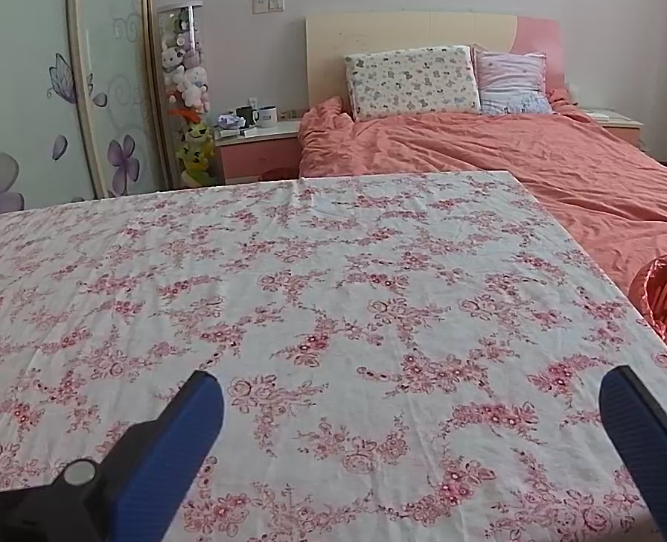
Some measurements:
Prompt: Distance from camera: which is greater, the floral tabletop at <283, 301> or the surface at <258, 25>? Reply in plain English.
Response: Comparing the surface at <258, 25> and the floral tabletop at <283, 301>, the more distant object is the surface at <258, 25>.

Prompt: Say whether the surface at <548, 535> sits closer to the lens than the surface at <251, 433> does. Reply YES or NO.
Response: YES.

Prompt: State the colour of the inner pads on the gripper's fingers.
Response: Dark blue

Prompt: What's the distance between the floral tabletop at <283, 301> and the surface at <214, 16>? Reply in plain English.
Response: Straight-line distance, the floral tabletop at <283, 301> to the surface at <214, 16>: 230 cm.

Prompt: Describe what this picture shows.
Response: A bedroom with a table covered by a floral cloth between two gripper fingers, and behind it a bed with coral bedding, a nightstand, a tall clear case of stuffed toys and sliding doors with a butterfly and flower design.

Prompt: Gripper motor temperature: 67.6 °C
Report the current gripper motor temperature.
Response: 67.6 °C

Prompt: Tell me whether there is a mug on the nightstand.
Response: Yes, there is a mug on the nightstand.

